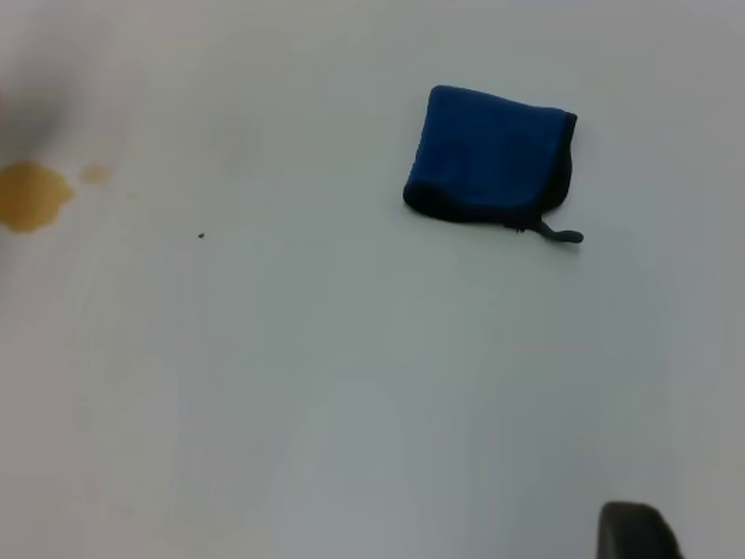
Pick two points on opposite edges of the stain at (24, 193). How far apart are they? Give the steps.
Physical size ≈ 5.2 cm
Edge pixels: (2, 224), (45, 167)
Apparent size = √((45 - 2)² + (224 - 167)²) = 71 px
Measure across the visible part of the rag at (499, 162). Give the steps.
Physical size ≈ 10.9 cm
Edge pixels: (418, 147), (570, 176)
Apparent size = √((570 - 418)² + (176 - 147)²) = 155 px
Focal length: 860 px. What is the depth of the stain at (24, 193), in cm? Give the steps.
Depth = focal length × physical size / apparent size = 860 × 5.2 / 71 = 63.0 cm
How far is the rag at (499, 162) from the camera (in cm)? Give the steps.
Depth = focal length × physical size / apparent size = 860 × 10.9 / 155 = 60.5 cm
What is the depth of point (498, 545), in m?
0.473
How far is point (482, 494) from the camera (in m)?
0.489
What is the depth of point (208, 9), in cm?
70.9
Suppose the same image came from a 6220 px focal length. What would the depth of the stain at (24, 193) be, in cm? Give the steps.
Depth = focal length × physical size / apparent size = 6220 × 5.2 / 71 = 455.5 cm
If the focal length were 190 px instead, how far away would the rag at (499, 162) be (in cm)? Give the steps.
Depth = focal length × physical size / apparent size = 190 × 10.9 / 155 = 13.4 cm
